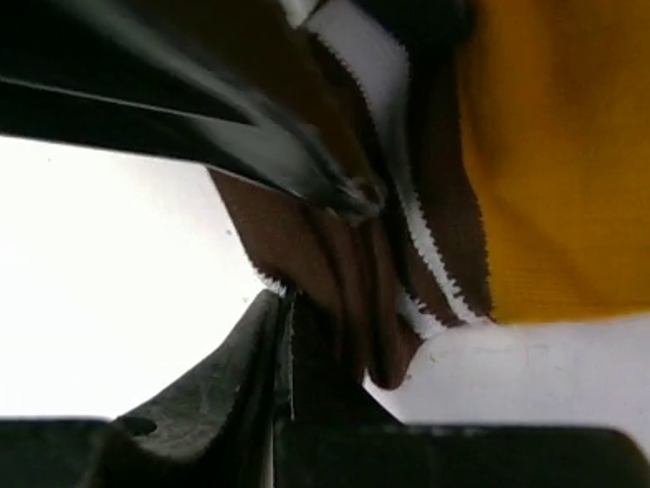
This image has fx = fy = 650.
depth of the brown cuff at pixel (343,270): 14 cm
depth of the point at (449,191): 13 cm
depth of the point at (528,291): 13 cm
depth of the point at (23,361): 26 cm
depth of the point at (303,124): 8 cm
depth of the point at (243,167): 10 cm
